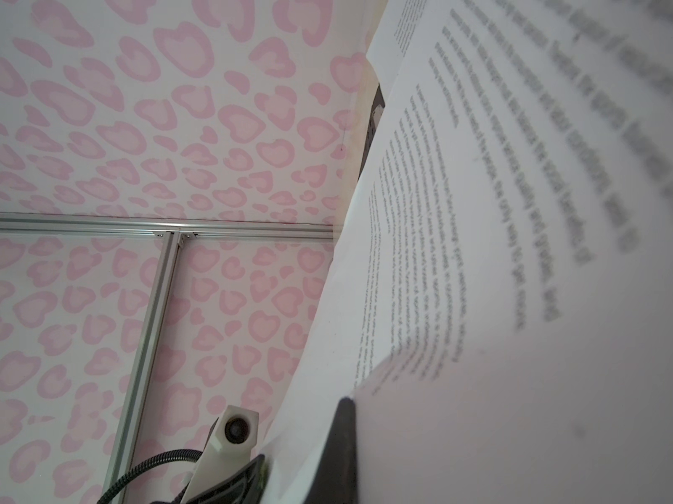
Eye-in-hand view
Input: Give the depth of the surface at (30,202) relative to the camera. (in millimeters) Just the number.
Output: 661
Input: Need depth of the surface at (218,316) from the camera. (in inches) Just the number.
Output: 26.3
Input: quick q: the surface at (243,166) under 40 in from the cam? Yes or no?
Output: yes
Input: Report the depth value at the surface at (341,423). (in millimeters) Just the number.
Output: 78
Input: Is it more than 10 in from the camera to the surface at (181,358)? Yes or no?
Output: yes
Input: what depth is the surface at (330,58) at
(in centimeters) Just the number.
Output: 40.7
